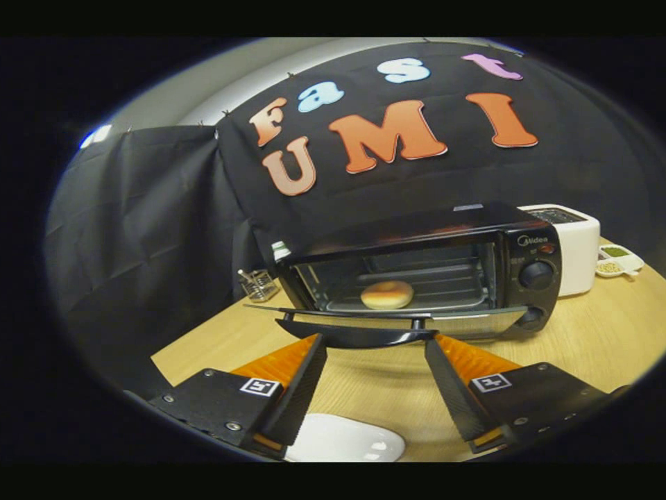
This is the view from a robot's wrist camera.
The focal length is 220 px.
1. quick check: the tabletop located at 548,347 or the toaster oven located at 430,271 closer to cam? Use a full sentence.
Of the tabletop located at 548,347 and the toaster oven located at 430,271, nearest the camera position is the tabletop.
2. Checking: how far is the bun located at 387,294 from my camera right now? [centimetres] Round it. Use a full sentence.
Looking through the camera, the bun located at 387,294 is about 30 cm away.
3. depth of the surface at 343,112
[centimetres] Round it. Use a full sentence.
The surface at 343,112 appears at a camera distance of 73 cm.
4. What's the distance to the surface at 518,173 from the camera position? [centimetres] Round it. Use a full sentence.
Looking through the camera, the surface at 518,173 is about 51 cm away.
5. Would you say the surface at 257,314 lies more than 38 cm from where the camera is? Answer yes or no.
Yes.
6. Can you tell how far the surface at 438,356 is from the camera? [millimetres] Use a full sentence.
Relative to the camera, the surface at 438,356 sits at a depth of 101 mm.
